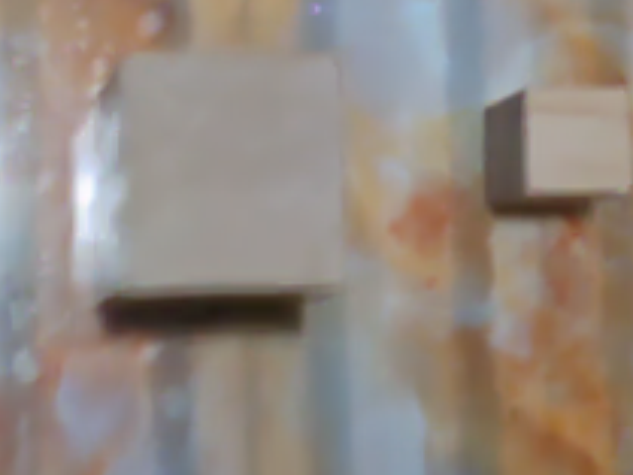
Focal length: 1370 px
closer: the largest cube at (222, 180) or point (537, 107): the largest cube at (222, 180)
measured depth of point (625, 176): 39.9 centimetres
proximity winner the small block at (558, 149) vs point (289, 237): point (289, 237)
3D distance between the small block at (558, 149) and the largest cube at (222, 180): 10.7 centimetres
point (101, 62) camera distance: 39.4 centimetres
foreground pick, point (162, 189) vs point (222, 337): point (162, 189)
depth reading for point (25, 186): 38.4 centimetres
